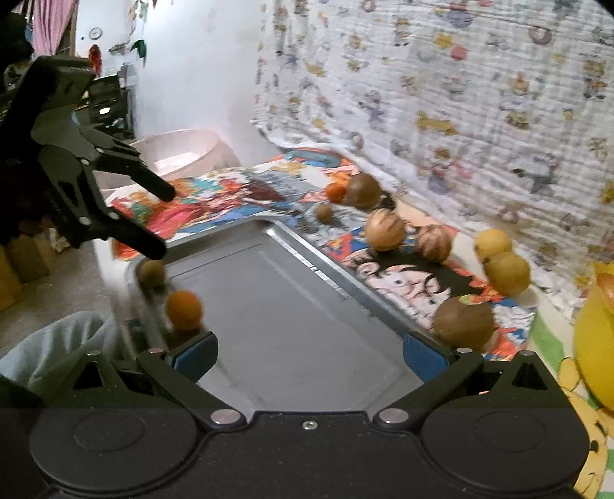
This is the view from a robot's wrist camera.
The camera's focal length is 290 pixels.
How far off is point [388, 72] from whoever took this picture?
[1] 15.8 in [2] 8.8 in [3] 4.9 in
[1] 15.8 in
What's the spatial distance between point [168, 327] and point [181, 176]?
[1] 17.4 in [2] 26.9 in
[2] 26.9 in
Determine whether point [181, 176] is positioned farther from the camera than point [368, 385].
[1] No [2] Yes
[2] Yes
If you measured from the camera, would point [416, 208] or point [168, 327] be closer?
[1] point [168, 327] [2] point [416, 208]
[1] point [168, 327]
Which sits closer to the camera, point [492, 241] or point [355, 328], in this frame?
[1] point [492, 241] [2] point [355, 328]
[2] point [355, 328]
